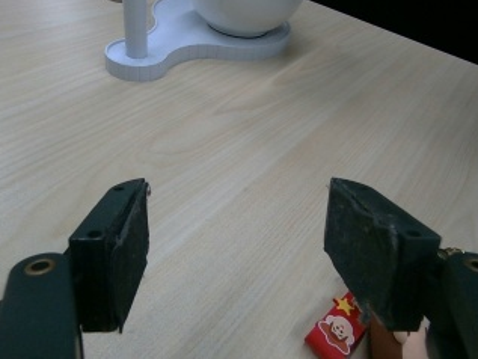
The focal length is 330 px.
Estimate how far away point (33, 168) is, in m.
0.211
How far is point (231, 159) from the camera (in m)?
0.241
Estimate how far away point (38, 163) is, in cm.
21.4
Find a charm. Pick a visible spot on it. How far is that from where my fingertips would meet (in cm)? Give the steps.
Where the fingertips would meet: pixel (238, 199), depth ≈ 11.4 cm
Charm: pixel (340, 331), depth ≈ 15.0 cm
Ahead = object depth - fingertip depth = 15.0 - 11.4 = 3.6 cm
Right of the fingertips ≈ 5.0 cm
Down from the fingertips ≈ 6.3 cm
Total distance = sqrt(ahead^2 + right^2 + down^2) = sqrt(3.6^2 + 5.0^2 + 6.3^2) = 8.8 cm
